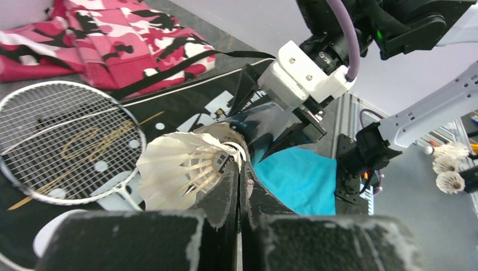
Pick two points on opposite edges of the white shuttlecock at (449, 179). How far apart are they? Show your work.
Physical span ~ 6.4 cm
Edge pixels: (448, 171), (452, 193)
Apparent span = sqrt((452 - 448)**2 + (193 - 171)**2) = 22 px
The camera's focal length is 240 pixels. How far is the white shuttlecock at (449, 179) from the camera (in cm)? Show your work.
Depth = focal length * physical span / apparent span = 240 * 6.4 / 22 = 69.8 cm
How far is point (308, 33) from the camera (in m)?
0.712
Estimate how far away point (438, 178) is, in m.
0.738
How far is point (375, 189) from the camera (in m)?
0.621
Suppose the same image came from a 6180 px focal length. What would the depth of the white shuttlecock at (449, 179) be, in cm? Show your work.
Depth = focal length * physical span / apparent span = 6180 * 6.4 / 22 = 1797.8 cm
